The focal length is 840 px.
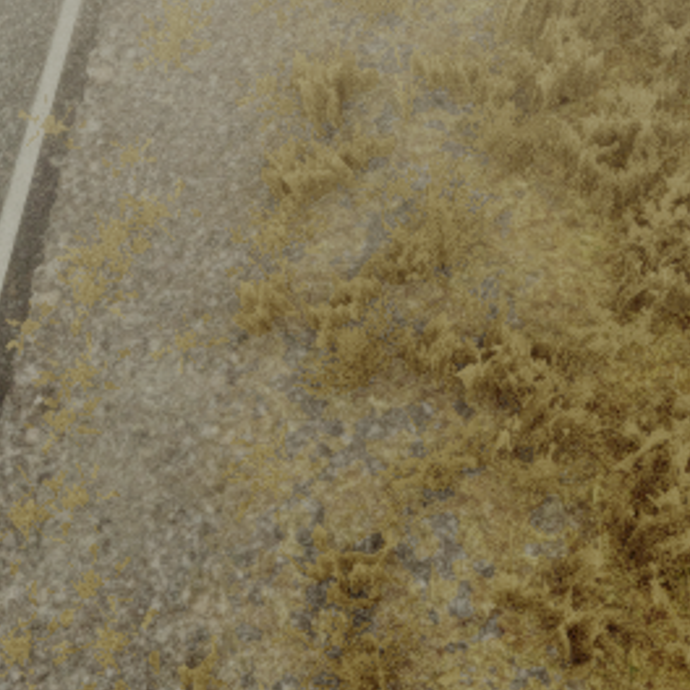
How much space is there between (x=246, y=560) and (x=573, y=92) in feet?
12.8

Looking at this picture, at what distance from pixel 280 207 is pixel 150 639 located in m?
2.91

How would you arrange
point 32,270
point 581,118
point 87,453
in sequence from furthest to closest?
point 32,270
point 581,118
point 87,453

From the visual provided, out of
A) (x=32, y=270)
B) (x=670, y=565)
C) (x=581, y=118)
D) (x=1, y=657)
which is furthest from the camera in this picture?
(x=32, y=270)

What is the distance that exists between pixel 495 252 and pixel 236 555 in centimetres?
246

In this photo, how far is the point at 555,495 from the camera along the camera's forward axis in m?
4.55

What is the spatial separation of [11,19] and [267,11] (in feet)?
8.06

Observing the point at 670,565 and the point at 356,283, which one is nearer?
the point at 670,565

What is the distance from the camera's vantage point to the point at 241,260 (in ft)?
18.7

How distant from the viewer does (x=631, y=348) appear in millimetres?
4956

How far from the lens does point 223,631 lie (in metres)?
4.43

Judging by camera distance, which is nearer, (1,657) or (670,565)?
(670,565)

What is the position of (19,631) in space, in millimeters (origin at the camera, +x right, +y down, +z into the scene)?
(-1887, 1650, 4661)

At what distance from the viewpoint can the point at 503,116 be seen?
5482 mm

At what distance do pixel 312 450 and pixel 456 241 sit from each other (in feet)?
5.16

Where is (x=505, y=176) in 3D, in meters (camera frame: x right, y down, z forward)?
(1.04, -1.12, 5.69)

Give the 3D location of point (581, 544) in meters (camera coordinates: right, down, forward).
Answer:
(1.20, 1.03, 4.42)

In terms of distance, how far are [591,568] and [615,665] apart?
549 mm

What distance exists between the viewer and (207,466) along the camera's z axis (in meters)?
4.96

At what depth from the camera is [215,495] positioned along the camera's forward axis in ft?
15.9

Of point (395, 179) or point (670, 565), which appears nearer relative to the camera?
point (670, 565)

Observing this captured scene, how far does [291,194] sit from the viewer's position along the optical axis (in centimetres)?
570

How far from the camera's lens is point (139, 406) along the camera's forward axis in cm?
527
